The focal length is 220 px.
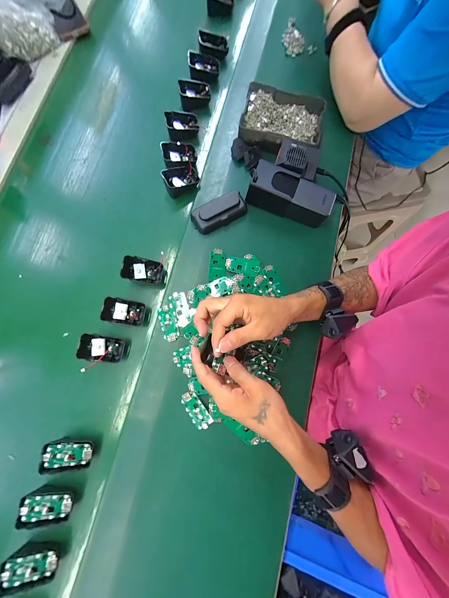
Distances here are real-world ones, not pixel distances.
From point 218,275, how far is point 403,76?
1.630ft

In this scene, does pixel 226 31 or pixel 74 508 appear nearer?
pixel 74 508

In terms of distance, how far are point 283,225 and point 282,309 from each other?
9.04 inches

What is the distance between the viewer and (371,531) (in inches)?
10.76

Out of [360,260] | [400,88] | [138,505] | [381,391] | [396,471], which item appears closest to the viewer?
[396,471]

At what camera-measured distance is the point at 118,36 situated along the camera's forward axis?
61.8 cm

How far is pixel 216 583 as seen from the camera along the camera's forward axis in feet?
1.081

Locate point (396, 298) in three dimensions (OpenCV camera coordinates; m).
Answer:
(0.251, -0.001, 0.323)

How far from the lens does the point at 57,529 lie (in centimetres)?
34.4

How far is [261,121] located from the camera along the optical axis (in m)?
0.468

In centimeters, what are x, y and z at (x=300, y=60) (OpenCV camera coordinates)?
(19.3, -60.8, 56.4)

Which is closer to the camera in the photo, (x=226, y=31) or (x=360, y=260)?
(x=226, y=31)

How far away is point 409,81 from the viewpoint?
0.407 m

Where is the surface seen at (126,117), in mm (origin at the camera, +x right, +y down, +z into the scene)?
(-227, -420, 511)

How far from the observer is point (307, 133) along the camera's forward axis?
1.484 feet

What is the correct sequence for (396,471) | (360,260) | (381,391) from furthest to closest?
(360,260) → (381,391) → (396,471)

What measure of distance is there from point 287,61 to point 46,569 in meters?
1.115

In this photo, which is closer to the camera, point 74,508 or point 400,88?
point 74,508

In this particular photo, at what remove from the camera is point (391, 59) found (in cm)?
40.3

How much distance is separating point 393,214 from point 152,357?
0.920m

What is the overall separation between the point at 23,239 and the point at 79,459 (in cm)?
41.9

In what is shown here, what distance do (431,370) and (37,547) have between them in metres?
0.598

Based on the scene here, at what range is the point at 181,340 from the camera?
391 millimetres
